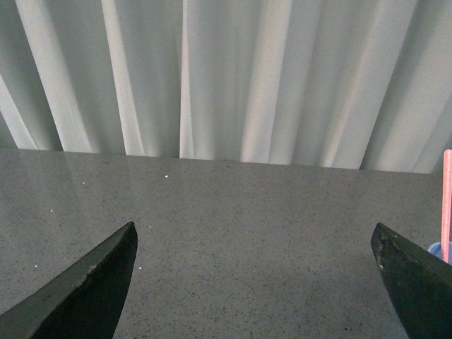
<question>Check whether the blue cup at pixel (435,247) sits less than 20 cm away from the jaw tips.</question>
<answer>No.</answer>
